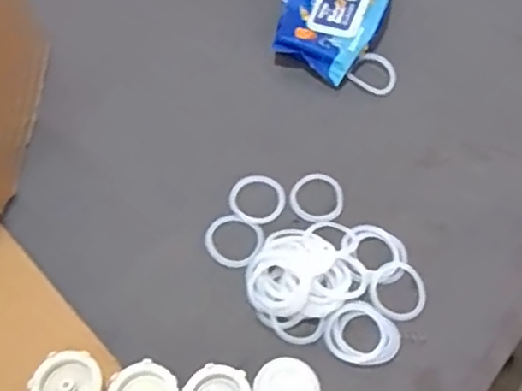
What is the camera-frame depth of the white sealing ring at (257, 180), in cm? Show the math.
Edges: (228, 199), (286, 199)
Real span across the line of sight: about 6.0 cm
Span in pixels = 286 - 228 = 58 px
Focal length: about 670 px
Distance = focal length * real span / span in pixels = 670 * 6.0 / 58 = 69.3 cm
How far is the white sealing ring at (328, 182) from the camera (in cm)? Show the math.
Edges: (288, 197), (343, 197)
Real span across the line of sight: about 5.8 cm
Span in pixels = 343 - 288 = 55 px
Distance = focal length * real span / span in pixels = 670 * 5.8 / 55 = 70.7 cm
